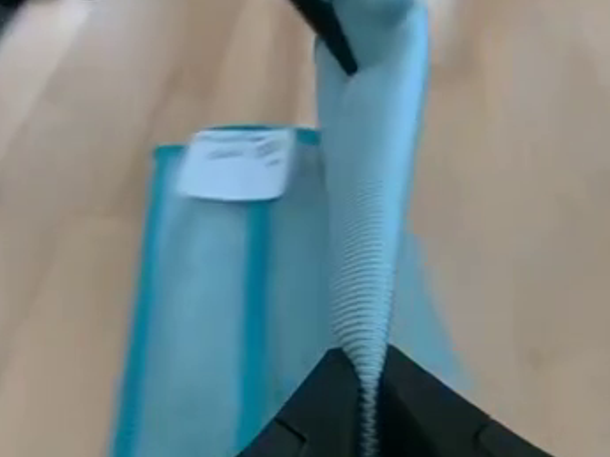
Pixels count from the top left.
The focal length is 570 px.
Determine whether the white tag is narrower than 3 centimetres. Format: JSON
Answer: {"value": false}
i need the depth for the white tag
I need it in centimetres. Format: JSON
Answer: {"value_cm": 26.9}
